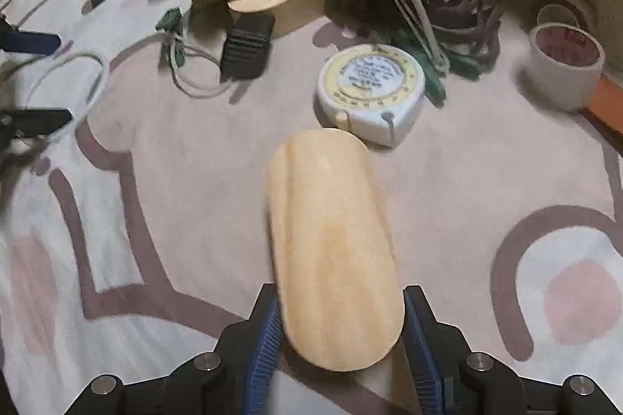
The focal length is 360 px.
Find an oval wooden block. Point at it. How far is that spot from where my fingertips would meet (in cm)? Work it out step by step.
Where the fingertips would meet: pixel (345, 302), depth: about 12.9 cm
Oval wooden block: pixel (340, 295), depth: about 10.4 cm
Forward = object depth - fingertip depth = 10.4 - 12.9 = -2.5 cm
Right of the fingertips: about -0.2 cm
Down from the fingertips: about -0.9 cm
Straight-line distance = sqrt(forward^2 + right^2 + down^2) = sqrt((-2.5)^2 + (-0.2)^2 + (-0.9)^2) = 2.7 cm
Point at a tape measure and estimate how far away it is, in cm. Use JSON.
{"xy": [369, 88], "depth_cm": 15.3}
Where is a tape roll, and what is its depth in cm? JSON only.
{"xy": [561, 64], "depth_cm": 14.0}
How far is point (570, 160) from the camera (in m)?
0.15
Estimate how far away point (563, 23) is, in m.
0.16
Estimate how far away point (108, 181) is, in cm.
15.1
